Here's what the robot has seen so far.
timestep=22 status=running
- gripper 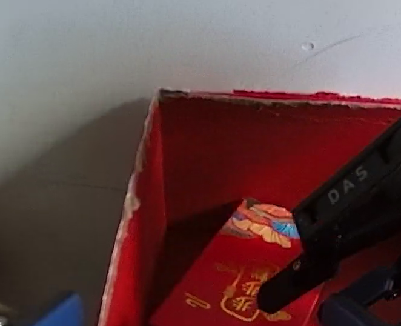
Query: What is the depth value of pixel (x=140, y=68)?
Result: About 28.7 cm.
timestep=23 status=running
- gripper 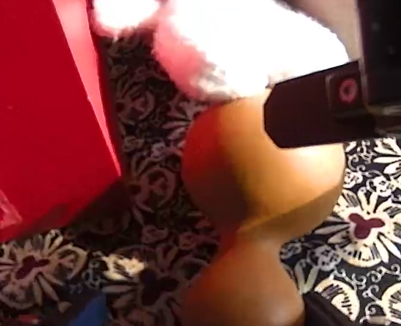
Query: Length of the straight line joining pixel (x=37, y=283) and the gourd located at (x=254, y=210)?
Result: About 9.6 cm.
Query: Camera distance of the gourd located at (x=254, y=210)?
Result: About 13.8 cm.
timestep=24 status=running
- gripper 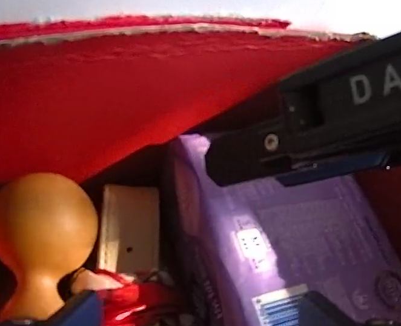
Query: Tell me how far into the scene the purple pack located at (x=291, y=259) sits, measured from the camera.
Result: About 18.7 cm.
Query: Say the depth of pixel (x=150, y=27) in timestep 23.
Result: About 18.0 cm.
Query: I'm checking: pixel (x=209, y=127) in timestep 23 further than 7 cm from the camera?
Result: Yes.
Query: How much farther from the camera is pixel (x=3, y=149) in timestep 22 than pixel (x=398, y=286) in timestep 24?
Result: 13.1 cm.
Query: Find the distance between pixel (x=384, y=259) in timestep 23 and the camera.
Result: About 16.8 cm.
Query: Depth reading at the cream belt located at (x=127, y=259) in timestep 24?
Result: About 21.6 cm.
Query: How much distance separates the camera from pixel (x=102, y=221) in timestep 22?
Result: About 36.3 cm.
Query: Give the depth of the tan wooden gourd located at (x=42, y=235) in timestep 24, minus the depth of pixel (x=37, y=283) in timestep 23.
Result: 2.7 cm.
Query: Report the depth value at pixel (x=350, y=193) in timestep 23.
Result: About 18.8 cm.
